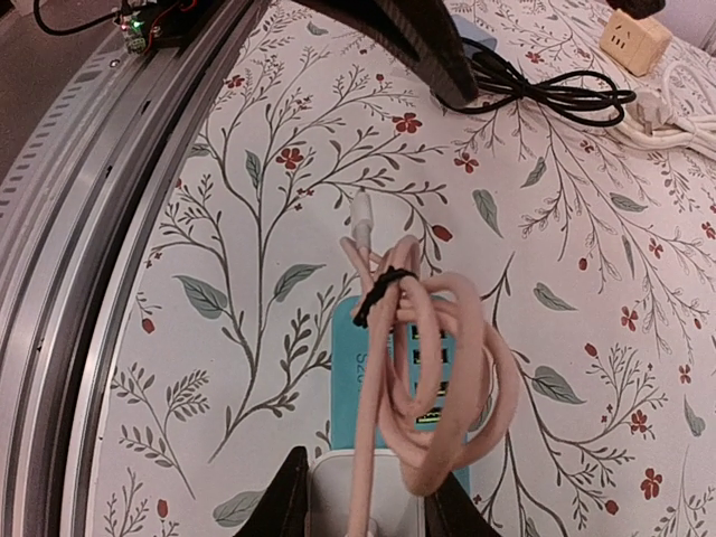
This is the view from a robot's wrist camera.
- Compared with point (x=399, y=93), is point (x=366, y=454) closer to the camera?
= Yes
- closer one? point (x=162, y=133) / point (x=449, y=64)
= point (x=449, y=64)
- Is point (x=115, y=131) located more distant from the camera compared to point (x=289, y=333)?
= Yes
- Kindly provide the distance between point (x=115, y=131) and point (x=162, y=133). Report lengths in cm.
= 4.2
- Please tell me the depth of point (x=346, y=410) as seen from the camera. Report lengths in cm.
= 14.6
